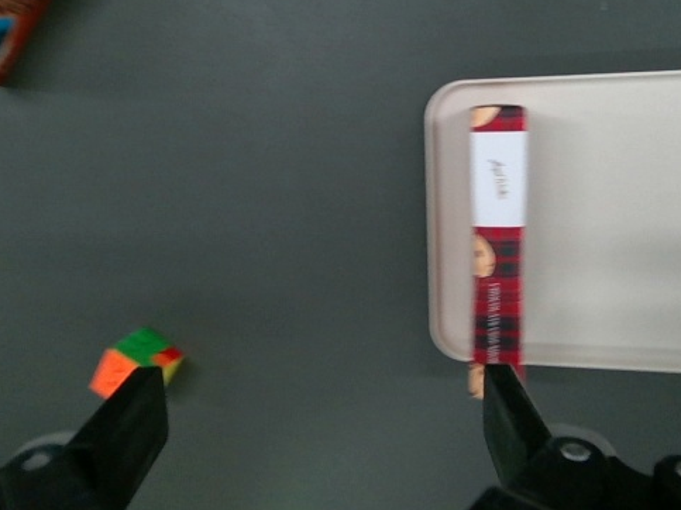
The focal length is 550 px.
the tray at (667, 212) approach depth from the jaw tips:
11.4 inches
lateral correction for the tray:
10.6 inches right
